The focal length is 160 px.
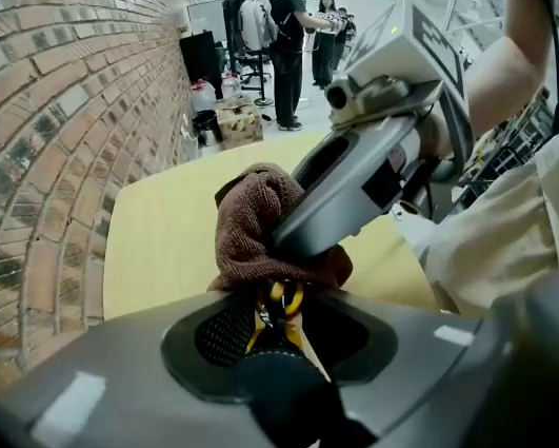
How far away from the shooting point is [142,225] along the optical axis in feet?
0.911

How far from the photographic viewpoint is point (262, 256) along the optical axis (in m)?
0.100

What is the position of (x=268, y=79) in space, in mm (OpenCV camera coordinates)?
(-193, -2795, 2386)

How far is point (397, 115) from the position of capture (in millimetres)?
80

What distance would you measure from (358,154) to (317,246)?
62mm

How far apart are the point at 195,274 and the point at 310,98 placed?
272.5 cm

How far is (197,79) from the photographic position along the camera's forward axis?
139.1cm

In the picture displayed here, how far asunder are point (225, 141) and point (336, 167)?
1524mm

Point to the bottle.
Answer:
(284, 398)

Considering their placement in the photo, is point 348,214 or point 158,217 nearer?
point 348,214

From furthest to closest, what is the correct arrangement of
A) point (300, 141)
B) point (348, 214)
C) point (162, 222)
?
point (300, 141) → point (162, 222) → point (348, 214)

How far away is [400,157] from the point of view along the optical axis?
0.274 ft

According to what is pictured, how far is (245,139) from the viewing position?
1390 mm

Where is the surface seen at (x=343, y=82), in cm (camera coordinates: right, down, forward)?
(5.4, -11.6, 9.8)

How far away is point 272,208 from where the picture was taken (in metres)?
0.099

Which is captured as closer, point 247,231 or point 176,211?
point 247,231

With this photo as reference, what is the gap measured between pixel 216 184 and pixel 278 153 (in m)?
0.165

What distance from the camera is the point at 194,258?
25.3 centimetres
